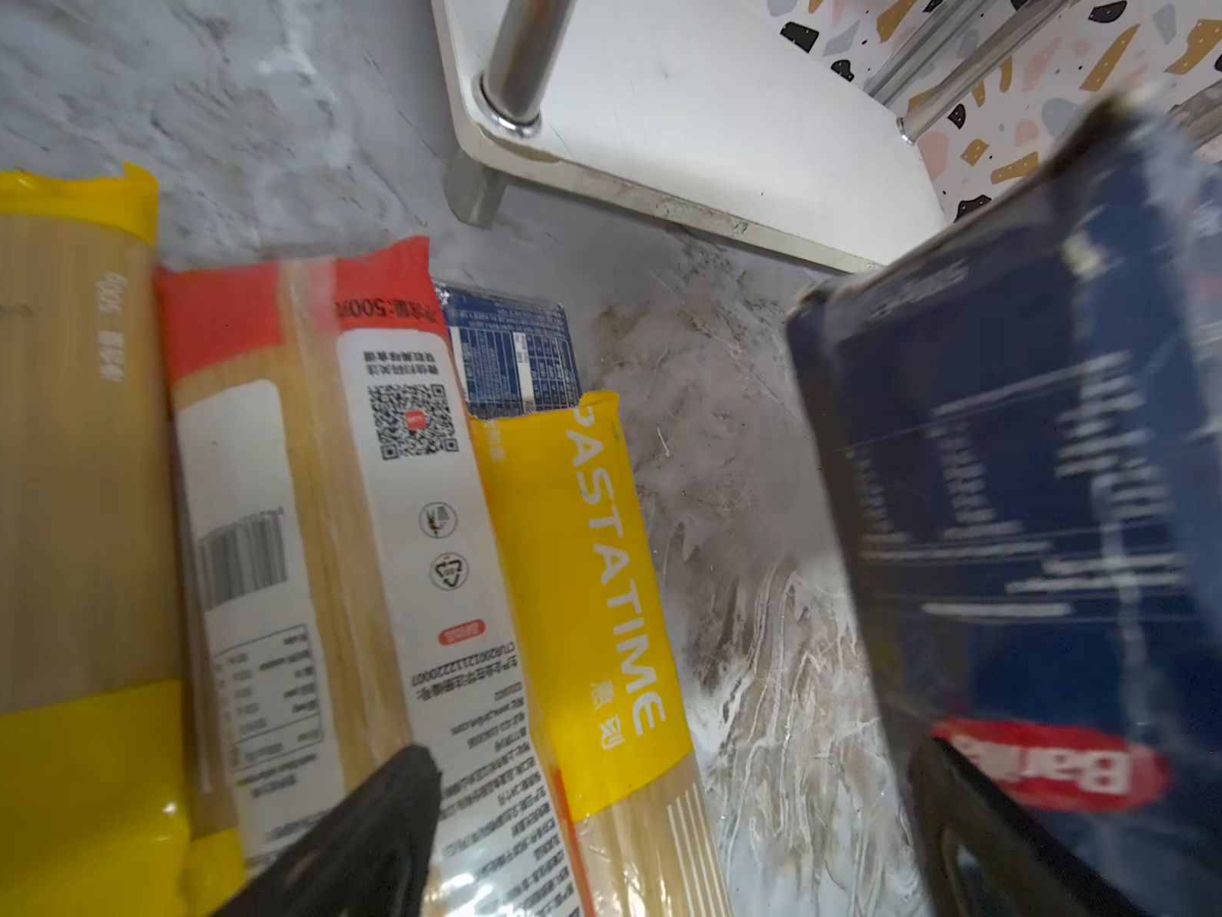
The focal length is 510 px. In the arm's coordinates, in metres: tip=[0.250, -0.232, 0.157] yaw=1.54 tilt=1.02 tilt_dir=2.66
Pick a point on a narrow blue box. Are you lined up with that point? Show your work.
Narrow blue box: pixel (509, 358)
Where the gripper would land if lowered straight down: (514, 757)
Gap right in the image: about -0.009 m
Gap up in the image: about 0.150 m
Image right, in the arm's axes = (cos(yaw), sin(yaw)) = (cos(1.54), sin(1.54)) = (0.031, 1.000)
Image up, in the arm's axes = (-sin(yaw), cos(yaw)) = (-1.000, 0.031)
Move = gap right * image right + gap up * image up = -0.009 * (0.031, 1.000) + 0.150 * (-1.000, 0.031) = (-0.150, -0.004) m
Target = tip + move = (0.250, -0.232) + (-0.150, -0.004) = (0.100, -0.236) m
Length of the move = sqrt((-0.150)^2 + (-0.004)^2) = 0.150 m
Lined up (within 0.02 m)? 0.150 >= 0.02, so no
